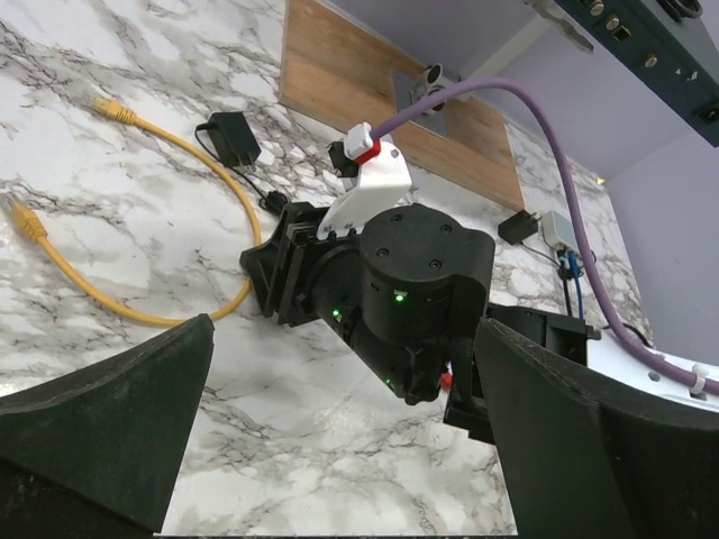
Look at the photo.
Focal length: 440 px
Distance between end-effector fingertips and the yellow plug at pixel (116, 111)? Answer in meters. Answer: roughly 0.366m
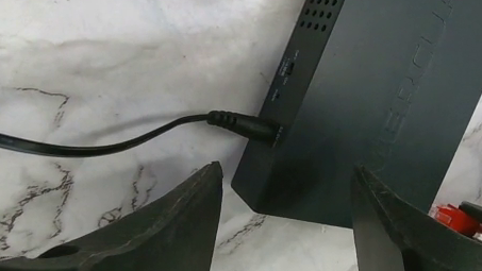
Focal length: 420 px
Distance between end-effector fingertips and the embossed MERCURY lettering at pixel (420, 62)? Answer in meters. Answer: roughly 0.078m
